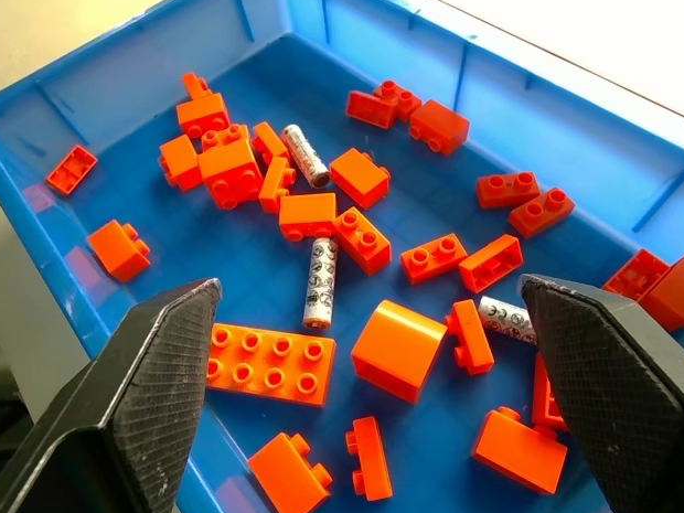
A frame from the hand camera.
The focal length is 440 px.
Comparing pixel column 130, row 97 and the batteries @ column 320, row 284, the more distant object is pixel column 130, row 97.
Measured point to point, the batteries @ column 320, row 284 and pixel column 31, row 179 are 195 mm apart.
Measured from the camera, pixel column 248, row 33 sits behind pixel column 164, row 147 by 51 mm.
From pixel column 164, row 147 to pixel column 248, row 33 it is 117 mm.
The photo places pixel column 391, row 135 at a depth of 272 mm.
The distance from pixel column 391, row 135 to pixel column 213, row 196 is 114 mm.
